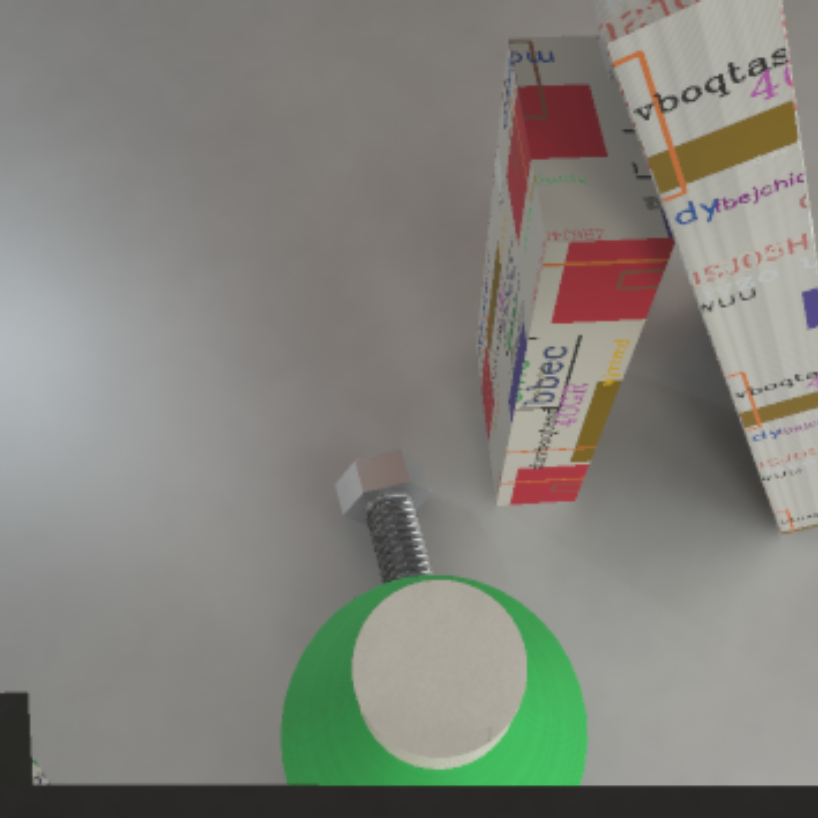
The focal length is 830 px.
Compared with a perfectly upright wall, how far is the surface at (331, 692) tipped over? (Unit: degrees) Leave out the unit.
32
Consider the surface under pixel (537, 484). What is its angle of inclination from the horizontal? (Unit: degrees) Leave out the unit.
90
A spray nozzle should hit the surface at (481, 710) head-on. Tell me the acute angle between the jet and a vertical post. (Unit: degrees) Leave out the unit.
0
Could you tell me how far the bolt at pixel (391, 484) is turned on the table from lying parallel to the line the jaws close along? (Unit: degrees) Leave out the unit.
74
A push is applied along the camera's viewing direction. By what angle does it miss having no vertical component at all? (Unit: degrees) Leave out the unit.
59
